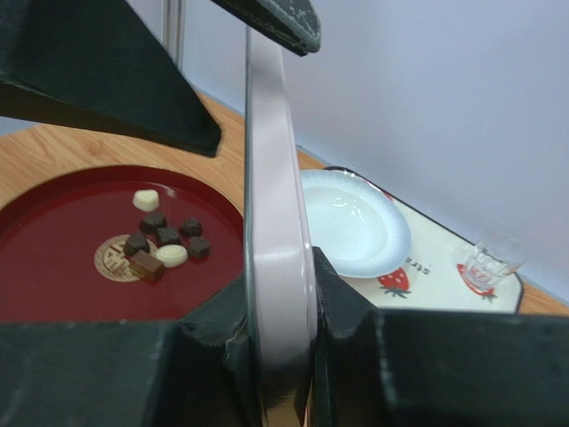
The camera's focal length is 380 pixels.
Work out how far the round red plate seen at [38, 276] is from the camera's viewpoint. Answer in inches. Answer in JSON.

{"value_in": 16.2}

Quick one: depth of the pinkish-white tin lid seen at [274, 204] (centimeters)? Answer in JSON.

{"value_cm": 8.1}

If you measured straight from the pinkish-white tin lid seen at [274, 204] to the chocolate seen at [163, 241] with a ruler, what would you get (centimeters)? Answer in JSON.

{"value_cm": 41.1}

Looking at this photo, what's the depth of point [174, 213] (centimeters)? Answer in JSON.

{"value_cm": 52.0}

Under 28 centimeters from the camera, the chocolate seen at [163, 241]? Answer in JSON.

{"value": false}

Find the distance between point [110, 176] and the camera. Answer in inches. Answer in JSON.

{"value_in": 20.9}

